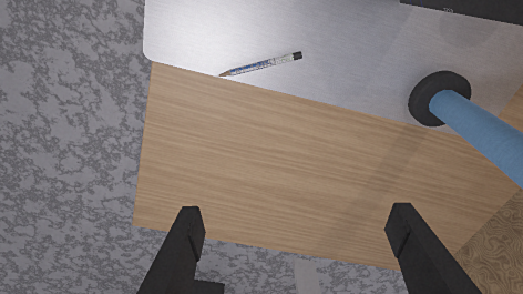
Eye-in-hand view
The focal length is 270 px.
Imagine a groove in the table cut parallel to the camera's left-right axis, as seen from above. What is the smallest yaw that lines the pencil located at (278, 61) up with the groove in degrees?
14
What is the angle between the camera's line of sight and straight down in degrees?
33
